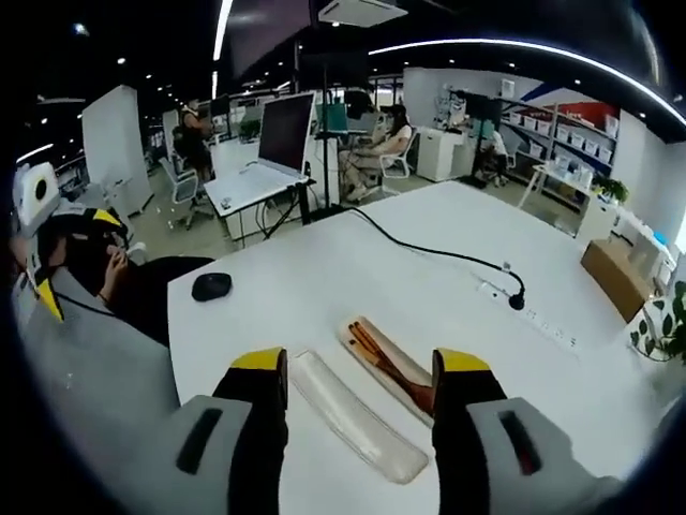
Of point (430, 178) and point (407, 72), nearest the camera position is point (430, 178).
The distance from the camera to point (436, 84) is 488 cm.
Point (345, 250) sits 54 cm from the camera.
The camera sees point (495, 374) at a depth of 26 cm.
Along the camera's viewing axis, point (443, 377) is 8 cm out.
